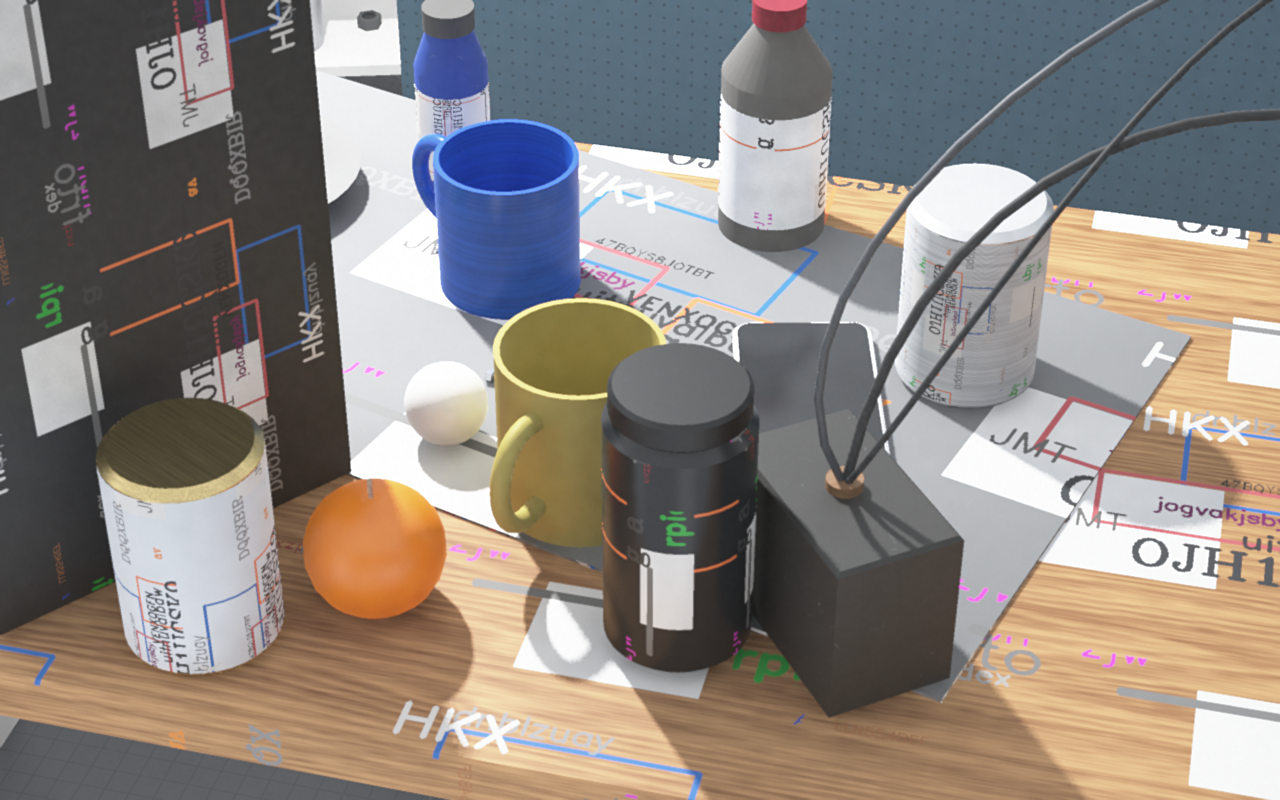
Question: What is the depth value of the jar located at [679, 506] (millimetres)? A rough figure will do. Number only.
Answer: 1044

Question: depth from camera for the bottle located at [774, 132]
Use millimetres. A rough figure will do. Number only.
Answer: 1345

Question: distance camera the spot at pixel [679, 778]
Use millimetres. A rough figure will do. Number only.
Answer: 1060

